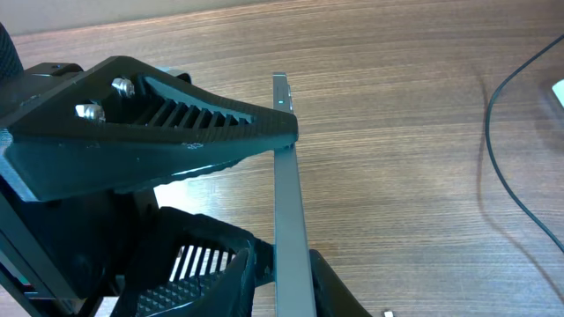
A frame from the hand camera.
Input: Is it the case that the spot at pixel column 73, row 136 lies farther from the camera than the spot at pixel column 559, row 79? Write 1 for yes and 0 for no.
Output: 0
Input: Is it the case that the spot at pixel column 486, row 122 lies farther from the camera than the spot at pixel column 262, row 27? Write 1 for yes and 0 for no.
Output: 0
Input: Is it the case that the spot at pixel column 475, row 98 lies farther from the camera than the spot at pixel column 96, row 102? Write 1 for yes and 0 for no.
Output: 1
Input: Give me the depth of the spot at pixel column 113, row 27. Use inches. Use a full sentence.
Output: In camera coordinates, the spot at pixel column 113, row 27 has a depth of 19.0 inches.
